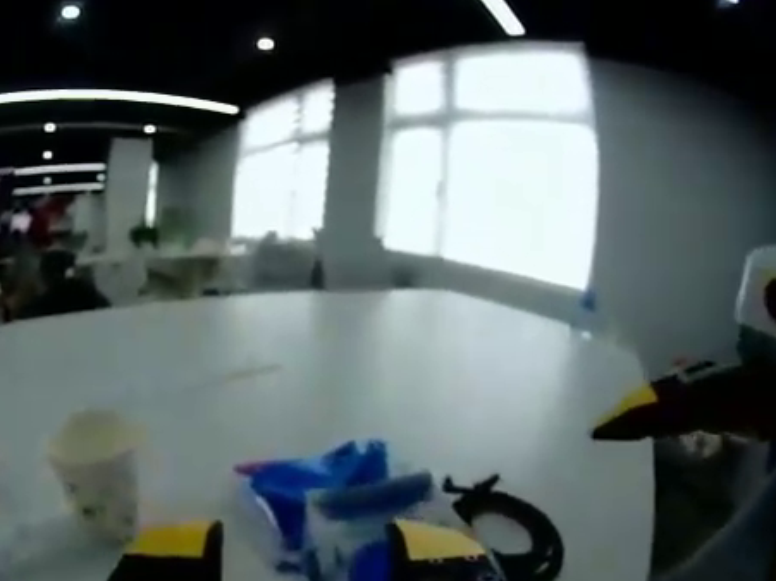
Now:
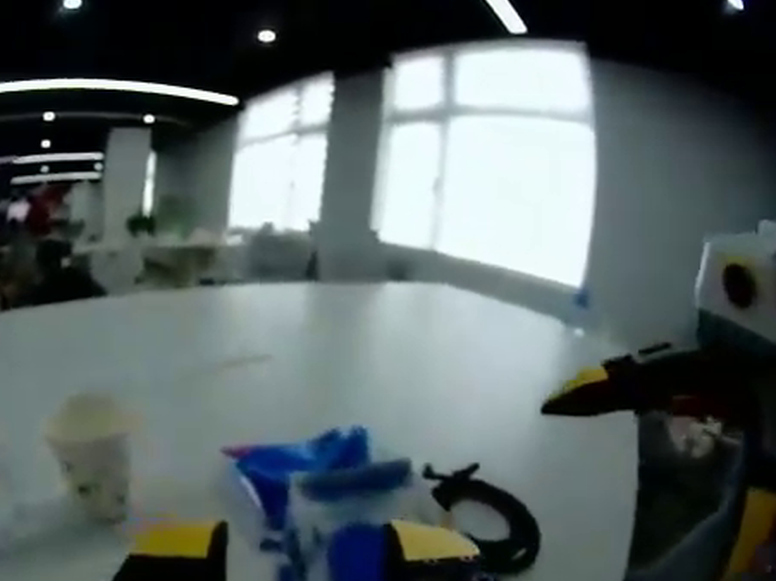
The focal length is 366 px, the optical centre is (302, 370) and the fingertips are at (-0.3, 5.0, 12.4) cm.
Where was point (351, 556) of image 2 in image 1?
[373, 576]
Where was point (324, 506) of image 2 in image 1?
[343, 524]
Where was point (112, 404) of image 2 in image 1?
[117, 420]
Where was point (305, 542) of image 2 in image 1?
[325, 563]
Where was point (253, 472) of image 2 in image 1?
[268, 491]
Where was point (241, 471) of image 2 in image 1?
[256, 491]
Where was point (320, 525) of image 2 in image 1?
[341, 545]
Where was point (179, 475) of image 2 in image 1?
[188, 492]
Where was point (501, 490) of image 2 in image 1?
[523, 502]
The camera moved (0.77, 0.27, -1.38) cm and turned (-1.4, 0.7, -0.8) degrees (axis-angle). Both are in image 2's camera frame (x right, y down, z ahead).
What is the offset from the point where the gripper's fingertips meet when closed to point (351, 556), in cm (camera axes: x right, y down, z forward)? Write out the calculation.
Match in image 1: (373, 576)
Lens distortion: too large to triangulate
Depth ≈ 21.8 cm
Right of the camera ≈ 3.3 cm
Down from the camera ≈ 12.3 cm
Offset = (right, down, depth) − fingertips = (3.3, 12.3, 21.8) − (-0.3, 5.0, 12.4) = (3.6, 7.3, 9.4) cm
Between the fingers? no
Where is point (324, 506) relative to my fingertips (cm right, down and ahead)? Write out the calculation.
Match in image 1: (343, 524)
Lens distortion: too large to triangulate
Depth ≈ 25.5 cm
Right of the camera ≈ 1.6 cm
Down from the camera ≈ 10.0 cm
Offset = (right, down, depth) − fingertips = (1.6, 10.0, 25.5) − (-0.3, 5.0, 12.4) = (1.9, 5.0, 13.1) cm
Between the fingers? no
